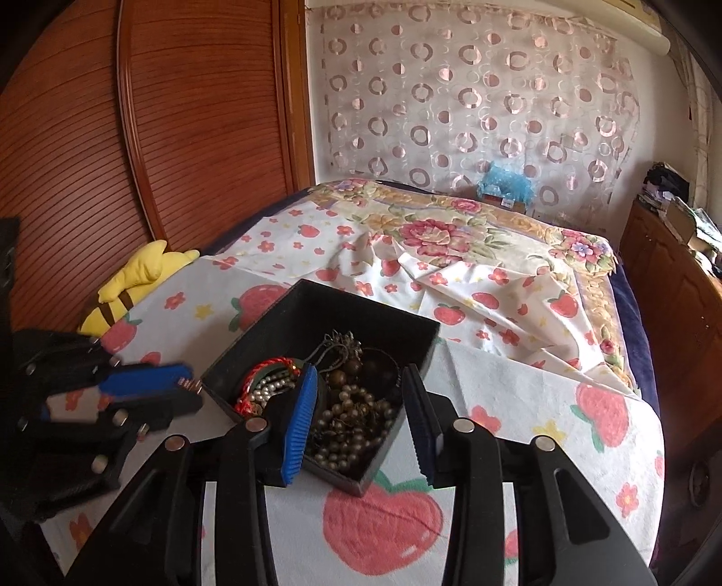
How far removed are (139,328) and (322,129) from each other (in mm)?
2120

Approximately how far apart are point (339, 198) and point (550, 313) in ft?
3.104

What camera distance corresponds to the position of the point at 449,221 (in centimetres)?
105.1

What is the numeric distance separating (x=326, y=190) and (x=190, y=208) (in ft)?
2.022

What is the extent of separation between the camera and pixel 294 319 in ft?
0.785

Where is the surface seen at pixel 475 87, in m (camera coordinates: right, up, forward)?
(0.730, 1.364, 1.238)

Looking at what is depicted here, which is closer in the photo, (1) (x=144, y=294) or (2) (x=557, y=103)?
(1) (x=144, y=294)

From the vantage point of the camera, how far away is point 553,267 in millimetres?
809

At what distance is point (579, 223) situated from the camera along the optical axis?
4.563 feet

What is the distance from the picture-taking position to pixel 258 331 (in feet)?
0.673

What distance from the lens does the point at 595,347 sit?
424mm

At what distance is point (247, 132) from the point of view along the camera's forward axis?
0.880 metres

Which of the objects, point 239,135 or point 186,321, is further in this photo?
point 239,135

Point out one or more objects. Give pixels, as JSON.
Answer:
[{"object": "red cord bracelet", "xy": [261, 364]}]

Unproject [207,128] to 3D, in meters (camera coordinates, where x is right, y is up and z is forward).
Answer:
(-0.527, 0.607, 0.709)

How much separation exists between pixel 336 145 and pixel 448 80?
1.004 metres

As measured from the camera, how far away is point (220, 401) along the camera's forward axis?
0.152 meters

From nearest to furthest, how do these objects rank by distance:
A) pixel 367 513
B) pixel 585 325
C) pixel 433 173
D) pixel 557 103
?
pixel 367 513, pixel 585 325, pixel 557 103, pixel 433 173
